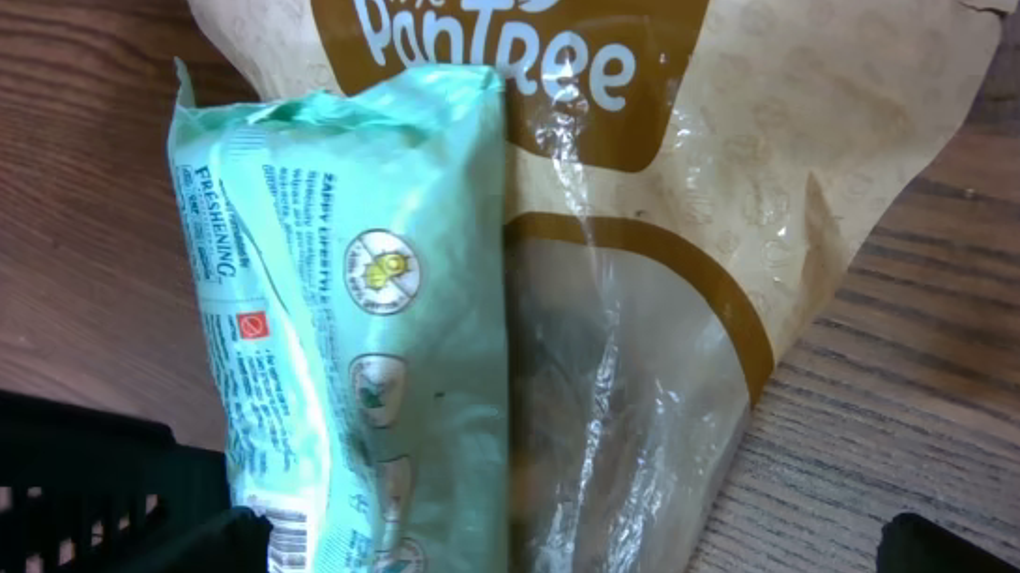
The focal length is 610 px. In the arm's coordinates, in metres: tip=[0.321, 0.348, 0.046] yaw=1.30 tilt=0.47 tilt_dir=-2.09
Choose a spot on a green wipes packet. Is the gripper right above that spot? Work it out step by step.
Green wipes packet: at (339, 190)
Spot straight below the gripper: (659, 452)
Gap right in the picture: about -0.046 m
Gap up in the picture: about 0.051 m
Picture right, in the arm's axes = (cos(yaw), sin(yaw)) = (cos(1.30), sin(1.30)) = (0.267, 0.964)
Picture up, in the arm's axes = (-sin(yaw), cos(yaw)) = (-0.964, 0.267)
Move = gap right * picture right + gap up * picture up = -0.046 * (0.267, 0.964) + 0.051 * (-0.964, 0.267) = (-0.061, -0.031) m
Goal = tip + move = (0.321, 0.348) + (-0.061, -0.031) = (0.260, 0.317) m
Length of the move = sqrt((-0.061)^2 + (-0.031)^2) = 0.068 m
Lined up (within 0.02 m)? 0.068 >= 0.02, so no
